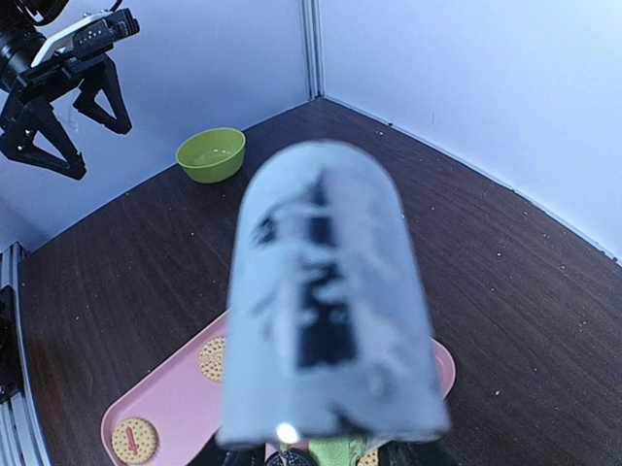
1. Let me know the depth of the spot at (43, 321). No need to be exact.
Approx. 33cm.
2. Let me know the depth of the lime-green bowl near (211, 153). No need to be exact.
Approx. 53cm.
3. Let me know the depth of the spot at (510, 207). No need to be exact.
Approx. 43cm.
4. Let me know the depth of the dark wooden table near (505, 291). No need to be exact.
Approx. 34cm.
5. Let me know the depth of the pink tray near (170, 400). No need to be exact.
Approx. 27cm.
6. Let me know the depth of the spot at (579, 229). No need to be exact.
Approx. 39cm.
